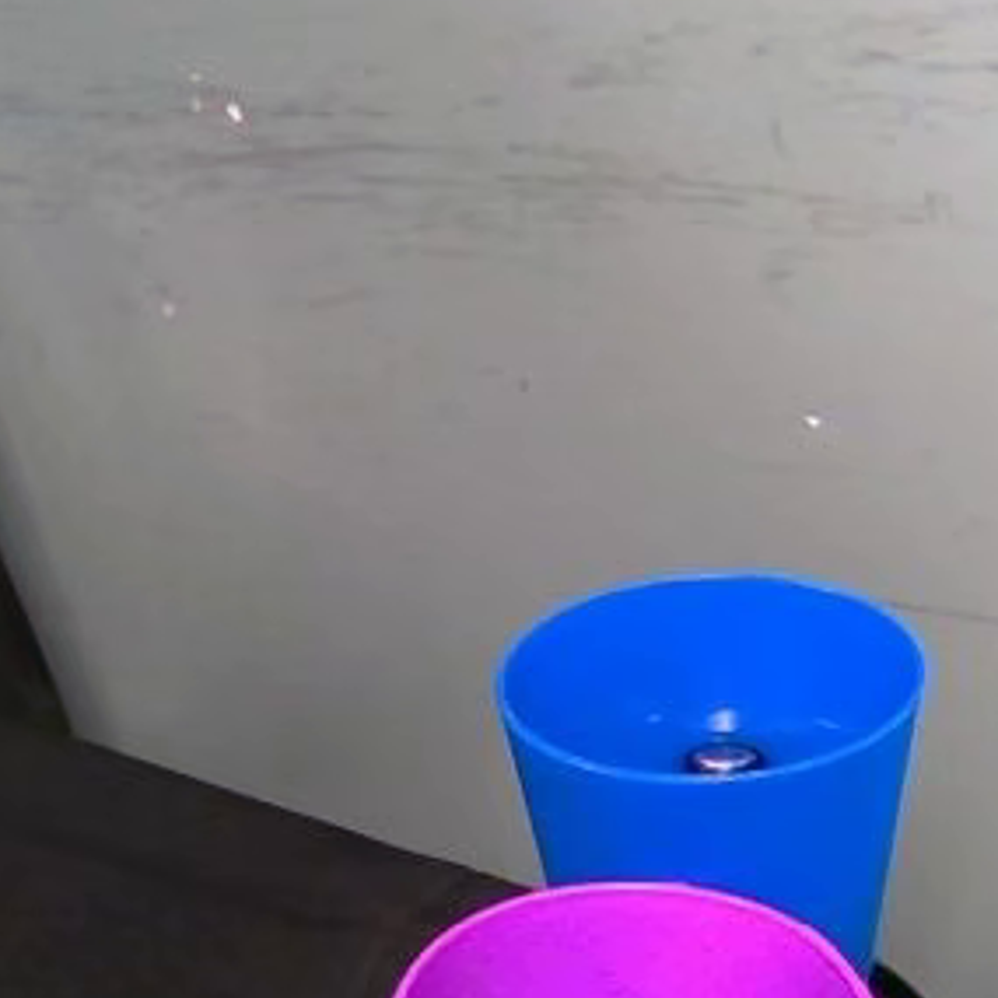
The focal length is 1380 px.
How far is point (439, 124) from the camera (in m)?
0.675
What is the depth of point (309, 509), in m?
0.859
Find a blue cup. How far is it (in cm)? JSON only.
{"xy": [709, 723], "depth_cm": 23.1}
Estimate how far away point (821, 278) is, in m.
0.610
